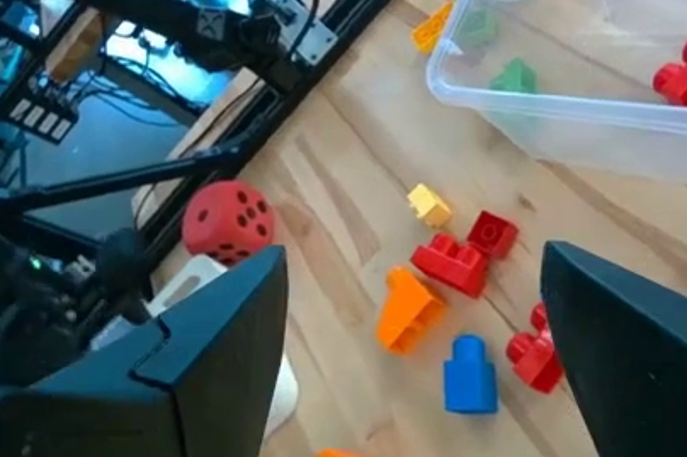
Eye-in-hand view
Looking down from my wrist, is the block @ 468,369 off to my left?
No.

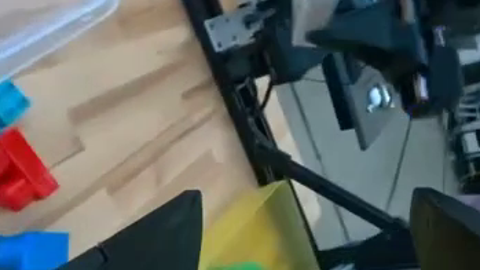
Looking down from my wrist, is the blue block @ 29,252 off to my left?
Yes.

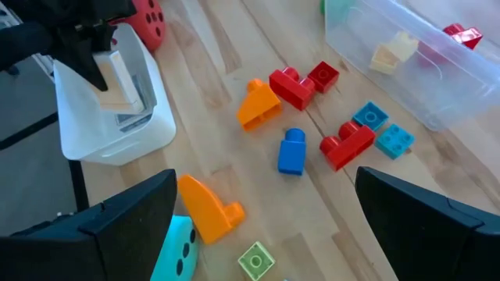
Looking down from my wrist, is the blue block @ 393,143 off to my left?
No.

